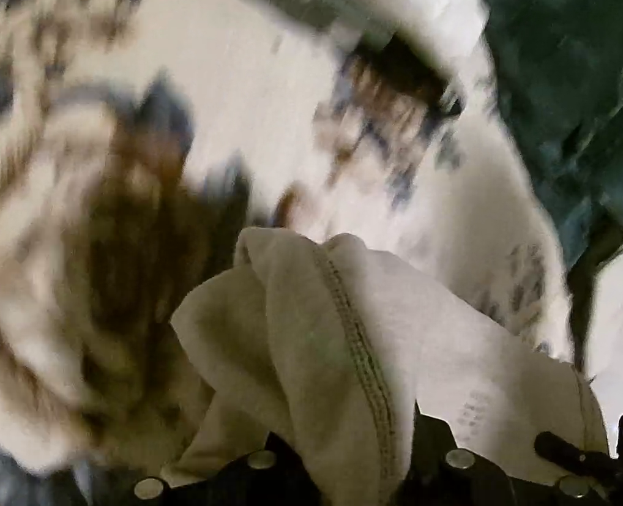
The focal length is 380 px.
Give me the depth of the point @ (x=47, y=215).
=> 0.156 m
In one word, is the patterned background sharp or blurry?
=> Blurry
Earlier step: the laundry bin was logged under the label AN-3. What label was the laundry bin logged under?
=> AN-3
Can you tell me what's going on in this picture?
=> A black gripper at the bottom edge is by a bunched cream cloth with a visible seam, with pale patterned fabric and something dark green behind it.
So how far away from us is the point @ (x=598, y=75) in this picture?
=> 0.421 m
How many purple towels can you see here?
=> None
